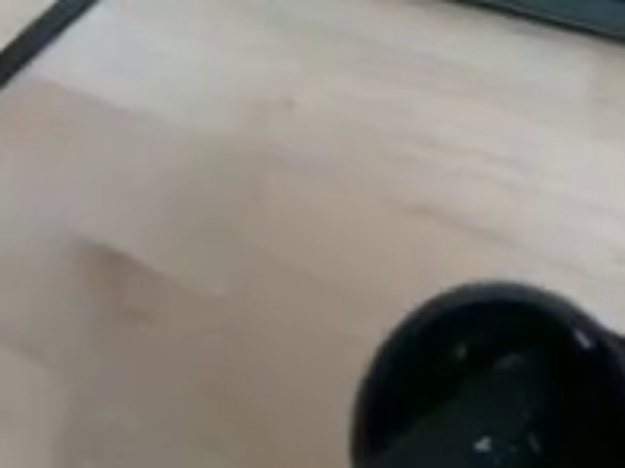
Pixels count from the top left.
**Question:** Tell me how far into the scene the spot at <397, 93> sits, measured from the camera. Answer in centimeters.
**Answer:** That's 32.3 cm.

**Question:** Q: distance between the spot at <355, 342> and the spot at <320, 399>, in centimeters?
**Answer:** Roughly 2.1 cm.

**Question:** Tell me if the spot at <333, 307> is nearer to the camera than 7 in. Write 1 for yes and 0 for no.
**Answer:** 0

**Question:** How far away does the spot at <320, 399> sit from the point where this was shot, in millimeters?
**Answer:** It's 325 mm away.

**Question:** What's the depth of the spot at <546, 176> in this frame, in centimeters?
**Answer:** Somewhere near 28.7 cm.

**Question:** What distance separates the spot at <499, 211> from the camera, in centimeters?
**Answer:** I'd say 29.5 cm.

